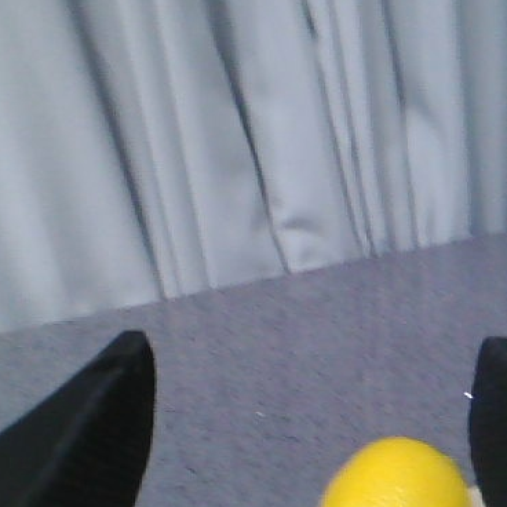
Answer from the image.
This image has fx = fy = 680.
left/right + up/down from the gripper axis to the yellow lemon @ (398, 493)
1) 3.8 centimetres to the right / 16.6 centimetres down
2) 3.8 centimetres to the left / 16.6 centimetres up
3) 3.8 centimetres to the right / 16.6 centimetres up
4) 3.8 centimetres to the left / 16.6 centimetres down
1)

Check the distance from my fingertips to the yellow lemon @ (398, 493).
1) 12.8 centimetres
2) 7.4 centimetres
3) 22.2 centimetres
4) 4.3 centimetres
3)

